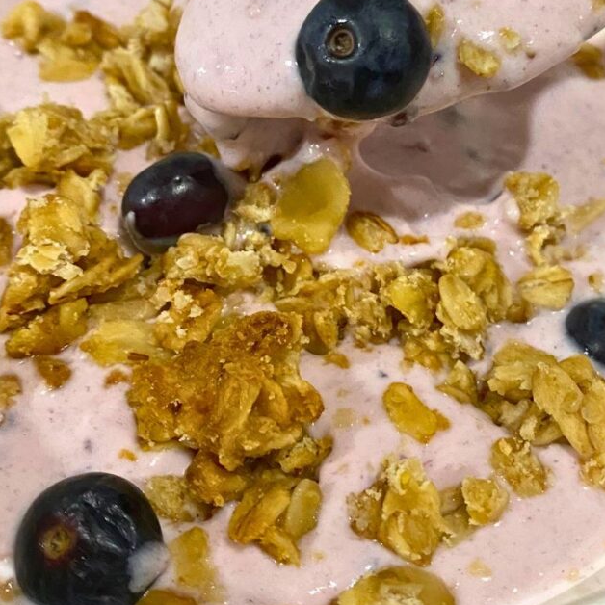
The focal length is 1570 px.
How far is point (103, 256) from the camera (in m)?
0.192
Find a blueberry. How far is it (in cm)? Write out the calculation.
Position in the image: (89, 546)
Edges: (21, 588), (151, 510)
Size in the image = √((151 - 21)² + (588 - 510)²) = 152 px
Real size ≈ 1.6 cm
Depth = focal length × real size / size in the image = 1570 × 1.6 / 152 = 16.5 cm
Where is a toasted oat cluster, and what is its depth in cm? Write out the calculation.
Position in the image: (228, 391)
Edges: (134, 414), (300, 373)
Size in the image = √((300 - 134)² + (414 - 373)²) = 171 px
Real size ≈ 1.9 cm
Depth = focal length × real size / size in the image = 1570 × 1.9 / 171 = 17.4 cm
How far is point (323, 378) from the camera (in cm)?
18.6
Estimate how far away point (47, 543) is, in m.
0.164
